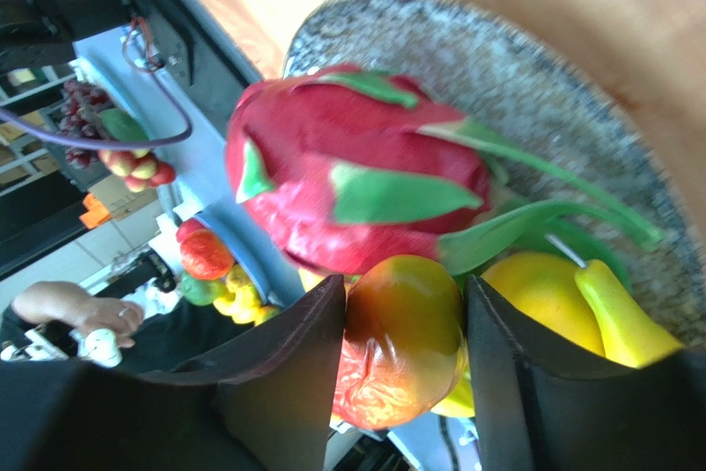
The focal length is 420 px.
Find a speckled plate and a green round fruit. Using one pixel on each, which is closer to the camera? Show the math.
Speckled plate: at (440, 41), depth ≈ 17.0 cm
Green round fruit: at (202, 292), depth ≈ 72.0 cm
Compare the depths: 17.0 < 72.0
Answer: speckled plate
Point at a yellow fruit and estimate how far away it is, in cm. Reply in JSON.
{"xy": [530, 277], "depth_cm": 16.7}
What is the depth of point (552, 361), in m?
0.073
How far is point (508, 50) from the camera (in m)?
0.146
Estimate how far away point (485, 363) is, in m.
0.100
